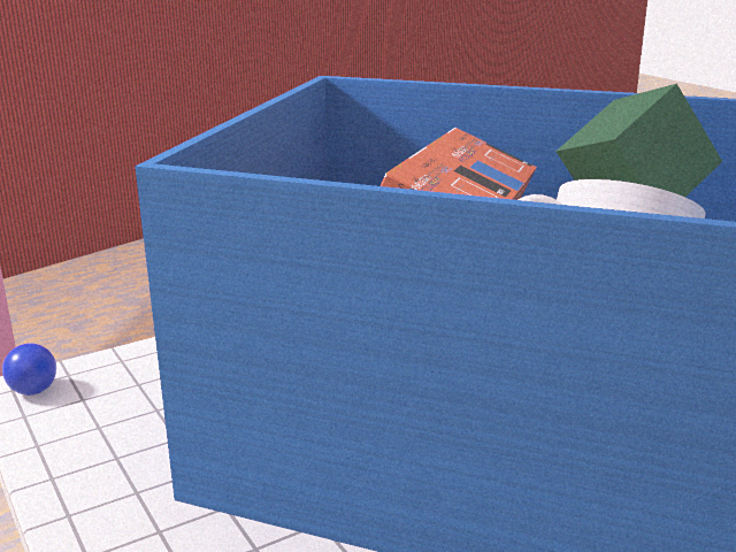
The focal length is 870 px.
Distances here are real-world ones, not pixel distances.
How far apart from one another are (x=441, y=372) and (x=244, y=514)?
0.173 meters

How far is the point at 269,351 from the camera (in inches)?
18.75

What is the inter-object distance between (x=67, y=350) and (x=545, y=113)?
2.064 m

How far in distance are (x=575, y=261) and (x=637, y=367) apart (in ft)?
0.192

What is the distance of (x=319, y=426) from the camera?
19.09 inches

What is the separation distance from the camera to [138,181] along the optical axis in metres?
0.462

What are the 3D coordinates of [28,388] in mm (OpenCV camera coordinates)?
(-256, 85, 646)

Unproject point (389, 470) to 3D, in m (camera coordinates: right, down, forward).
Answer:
(0.012, 0.108, 0.480)

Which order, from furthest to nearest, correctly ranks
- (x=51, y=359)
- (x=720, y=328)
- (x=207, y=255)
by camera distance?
(x=51, y=359)
(x=207, y=255)
(x=720, y=328)

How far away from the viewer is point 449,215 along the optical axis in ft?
1.345

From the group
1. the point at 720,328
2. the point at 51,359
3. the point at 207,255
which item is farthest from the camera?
the point at 51,359

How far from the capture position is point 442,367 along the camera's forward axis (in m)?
0.443

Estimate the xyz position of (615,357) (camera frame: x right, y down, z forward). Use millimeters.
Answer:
(115, 38, 409)

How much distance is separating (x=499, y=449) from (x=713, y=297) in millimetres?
133

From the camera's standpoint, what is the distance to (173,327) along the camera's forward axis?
493mm

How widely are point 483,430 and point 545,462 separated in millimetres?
35

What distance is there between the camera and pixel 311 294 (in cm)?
45.3

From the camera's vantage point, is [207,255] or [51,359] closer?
[207,255]

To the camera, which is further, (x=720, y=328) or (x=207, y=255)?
(x=207, y=255)

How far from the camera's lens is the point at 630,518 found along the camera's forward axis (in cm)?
44.0

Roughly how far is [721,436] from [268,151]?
0.339 m

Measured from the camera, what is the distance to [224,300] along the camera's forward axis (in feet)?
1.553
